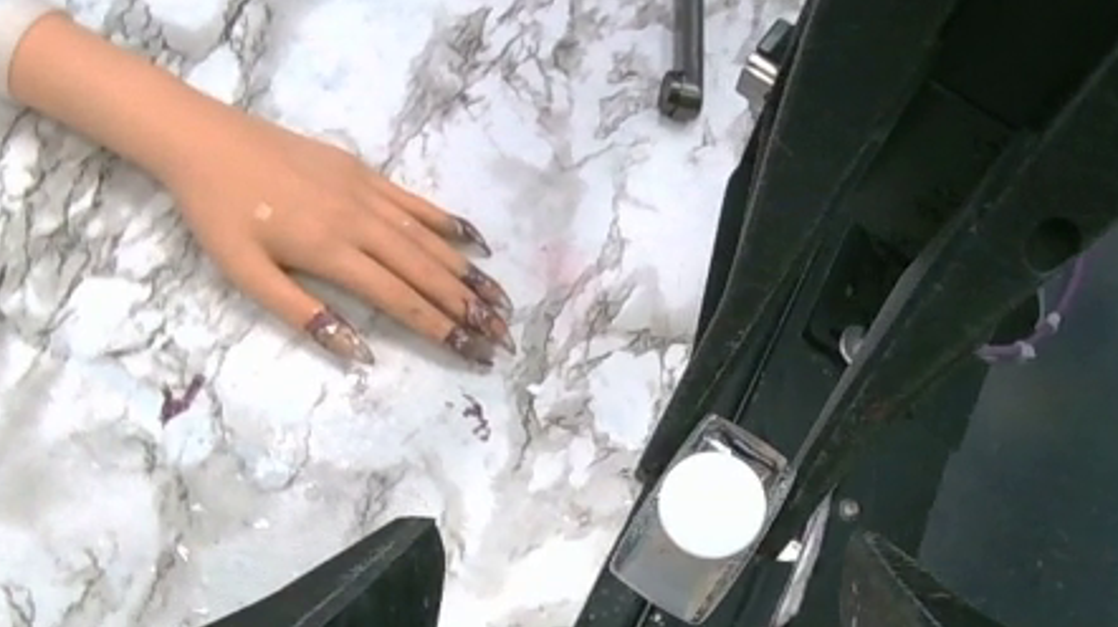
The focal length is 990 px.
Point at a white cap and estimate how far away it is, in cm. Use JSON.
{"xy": [709, 496], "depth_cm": 16.0}
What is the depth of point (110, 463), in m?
0.429
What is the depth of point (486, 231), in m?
0.527
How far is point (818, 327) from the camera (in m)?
0.574
